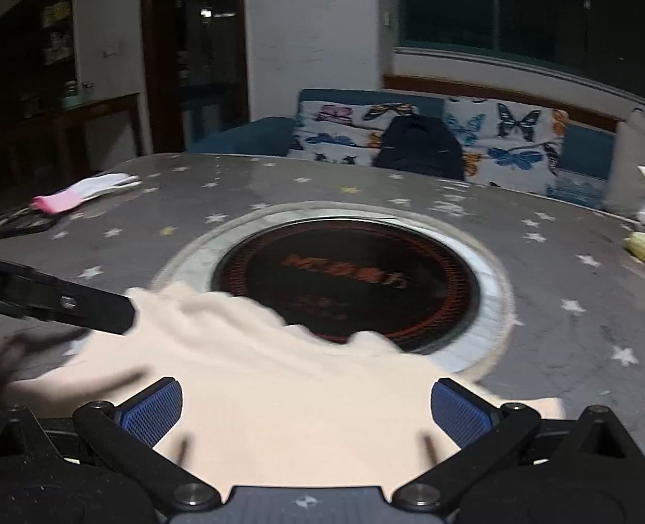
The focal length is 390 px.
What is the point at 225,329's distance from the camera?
248 millimetres

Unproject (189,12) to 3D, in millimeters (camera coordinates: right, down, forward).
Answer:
(-1112, -2180, 2681)

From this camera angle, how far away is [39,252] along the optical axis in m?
0.38

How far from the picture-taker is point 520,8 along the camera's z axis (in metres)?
1.92

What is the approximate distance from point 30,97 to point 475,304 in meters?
4.22

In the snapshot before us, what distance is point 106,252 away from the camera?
1.213ft

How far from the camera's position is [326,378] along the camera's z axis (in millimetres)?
214

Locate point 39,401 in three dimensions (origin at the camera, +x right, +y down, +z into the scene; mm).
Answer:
(-164, 79, 169)

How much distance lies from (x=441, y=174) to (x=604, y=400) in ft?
4.56

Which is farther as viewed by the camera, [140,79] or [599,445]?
[140,79]

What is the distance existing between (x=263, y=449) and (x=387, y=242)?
269 millimetres

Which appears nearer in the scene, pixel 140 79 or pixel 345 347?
pixel 345 347

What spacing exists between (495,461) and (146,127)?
2.96m

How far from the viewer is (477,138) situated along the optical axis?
1612 mm

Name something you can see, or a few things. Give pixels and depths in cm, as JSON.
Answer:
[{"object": "butterfly-print sofa", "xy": [496, 132], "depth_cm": 157.5}]

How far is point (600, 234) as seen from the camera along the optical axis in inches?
16.73

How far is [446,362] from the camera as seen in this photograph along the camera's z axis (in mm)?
237

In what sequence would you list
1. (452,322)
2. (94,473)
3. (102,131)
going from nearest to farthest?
(94,473) < (452,322) < (102,131)
